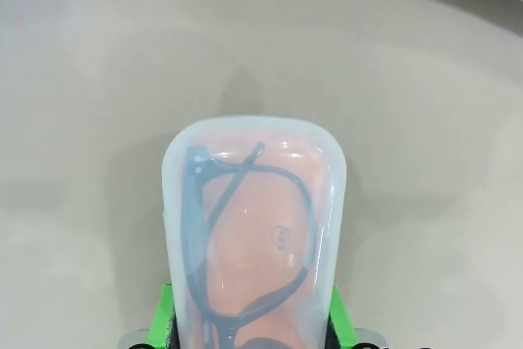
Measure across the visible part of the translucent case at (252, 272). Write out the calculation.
Physical size ≈ 5.6 cm
Edges: (170, 274), (333, 271)
Apparent size = √((333 - 170)² + (274 - 271)²) = 163 px
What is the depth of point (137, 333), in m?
0.11
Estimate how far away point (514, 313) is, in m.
0.22
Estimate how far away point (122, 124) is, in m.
0.15
